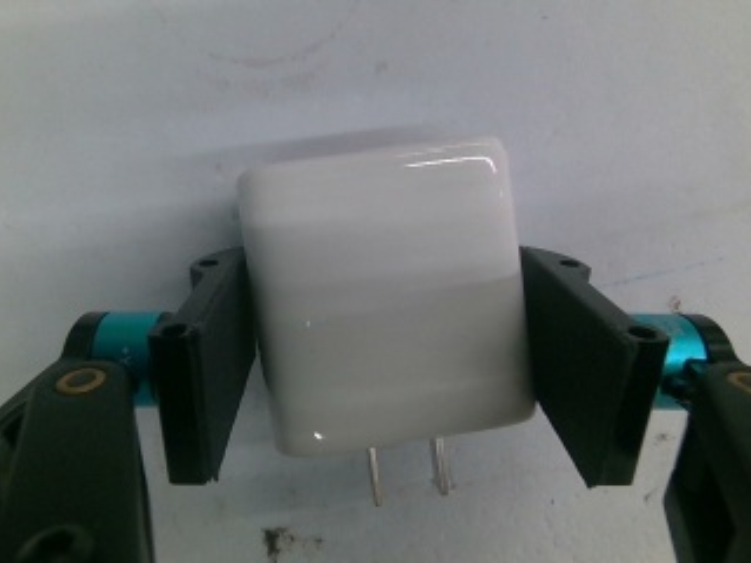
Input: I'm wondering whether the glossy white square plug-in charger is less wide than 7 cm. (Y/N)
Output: Y
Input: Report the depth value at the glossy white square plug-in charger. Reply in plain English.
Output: 8.7 cm from the camera.
